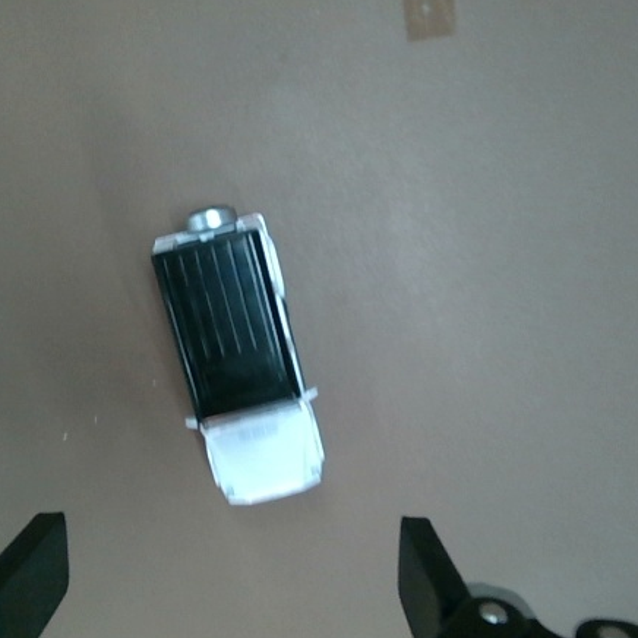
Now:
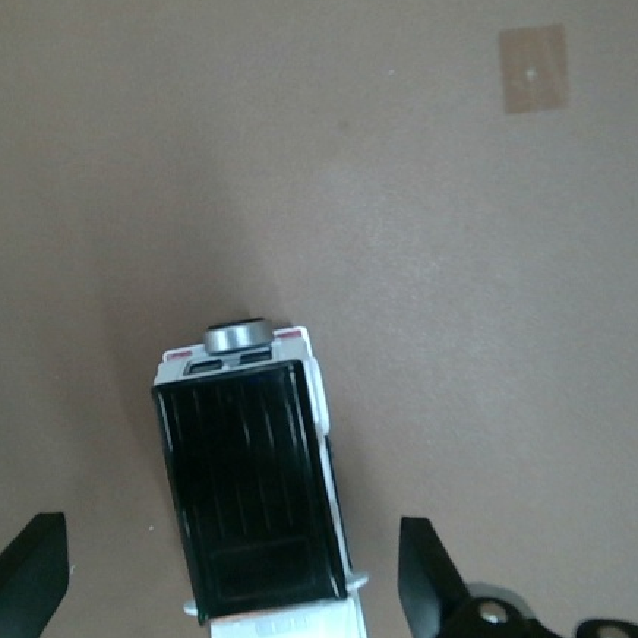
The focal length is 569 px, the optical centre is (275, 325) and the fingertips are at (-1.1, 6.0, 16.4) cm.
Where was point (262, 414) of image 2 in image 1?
[232, 269]
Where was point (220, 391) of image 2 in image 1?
[199, 255]
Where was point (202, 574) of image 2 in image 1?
[197, 388]
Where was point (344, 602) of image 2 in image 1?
[299, 402]
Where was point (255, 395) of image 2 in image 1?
[226, 256]
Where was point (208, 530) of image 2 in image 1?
[197, 355]
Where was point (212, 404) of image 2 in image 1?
[194, 265]
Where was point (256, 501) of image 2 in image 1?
[229, 332]
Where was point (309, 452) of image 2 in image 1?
[267, 296]
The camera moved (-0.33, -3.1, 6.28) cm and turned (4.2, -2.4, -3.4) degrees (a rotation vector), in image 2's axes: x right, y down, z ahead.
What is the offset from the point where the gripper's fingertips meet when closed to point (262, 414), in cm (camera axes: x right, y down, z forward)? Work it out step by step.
Same point in image 1: (232, 269)
Lens distortion: small
Without the rotation = (232, 269) rotated by (-4.2, 2.4, 3.4) degrees = (258, 309)
Shift in y = 309 - 414 = -105 px
Pixels from centre = 309 - 325 = -16 px
Depth = (focal length * move down - pixels from centre * move ahead) / shift = (569 * (-3.1) - (-16) * 6.28) / (-105) = (-1763.9 - (-100.48)) / (-105) = -1663.42 / (-105) = 15.8 cm
Right of the camera = (x - centre x) * depth / focal length = (262 - 275) * 15.8 / 569 = -0.4 cm
Down from the camera = (y - centre y) * depth / focal length = (414 - 325) * 15.8 / 569 = 2.5 cm
Offset = (right, down, depth) - fingertips = (-0.4, 2.5, 15.8) - (-1.1, 6.0, 16.4) = (0.7, -3.5, -0.6) cm
Between the fingers? no
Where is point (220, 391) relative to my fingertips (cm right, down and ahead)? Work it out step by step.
Same point in image 1: (199, 255)
Lens distortion: small
Without the rotation = (199, 255) rotated by (-4.2, 2.4, 3.4) degrees = (227, 294)
Shift in y = 294 - 391 = -97 px
Pixels from centre = 294 - 325 = -31 px
Depth = (focal length * move down - pixels from centre * move ahead) / shift = (569 * (-3.1) - (-31) * 6.28) / (-97) = (-1763.9 - (-194.68)) / (-97) = -1569.22 / (-97) = 16.2 cm
Right of the camera = (x - centre x) * depth / focal length = (220 - 275) * 16.2 / 569 = -1.6 cm
Down from the camera = (y - centre y) * depth / focal length = (391 - 325) * 16.2 / 569 = 1.9 cm
Offset = (right, down, depth) - fingertips = (-1.6, 1.9, 16.2) - (-1.1, 6.0, 16.4) = (-0.5, -4.1, -0.2) cm
Between the fingers? no
